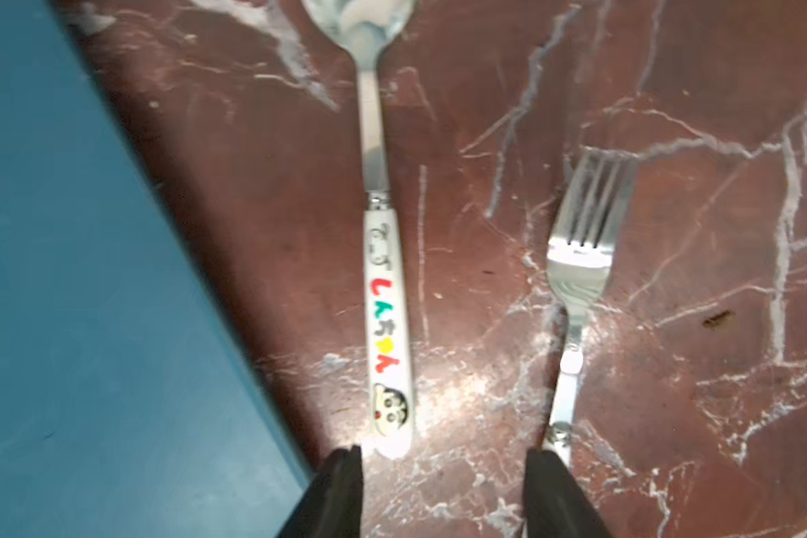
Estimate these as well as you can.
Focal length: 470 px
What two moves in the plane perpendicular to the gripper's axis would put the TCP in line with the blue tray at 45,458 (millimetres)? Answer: Go 137 mm to the left and 54 mm down.
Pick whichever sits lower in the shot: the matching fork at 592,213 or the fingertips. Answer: In the shot, the fingertips appear lower than the matching fork at 592,213.
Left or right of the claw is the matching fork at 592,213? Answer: That's right.
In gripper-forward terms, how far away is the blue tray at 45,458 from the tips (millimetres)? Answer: Still 43 mm.
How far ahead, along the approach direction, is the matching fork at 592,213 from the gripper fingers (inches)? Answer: Approx. 3.4 in.
